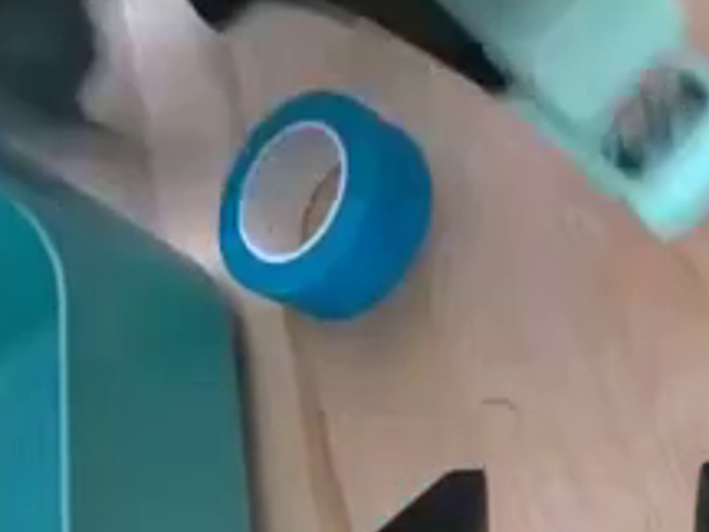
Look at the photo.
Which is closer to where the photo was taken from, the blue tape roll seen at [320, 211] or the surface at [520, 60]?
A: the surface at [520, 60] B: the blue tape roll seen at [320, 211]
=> A
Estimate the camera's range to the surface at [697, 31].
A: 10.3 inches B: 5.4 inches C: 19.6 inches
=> A
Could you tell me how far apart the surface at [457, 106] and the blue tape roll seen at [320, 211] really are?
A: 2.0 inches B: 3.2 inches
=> A
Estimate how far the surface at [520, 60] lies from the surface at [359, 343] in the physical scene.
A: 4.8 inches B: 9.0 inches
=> A
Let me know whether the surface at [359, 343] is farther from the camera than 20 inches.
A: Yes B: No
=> B
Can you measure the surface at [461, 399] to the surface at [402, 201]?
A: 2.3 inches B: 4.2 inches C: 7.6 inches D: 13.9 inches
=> A
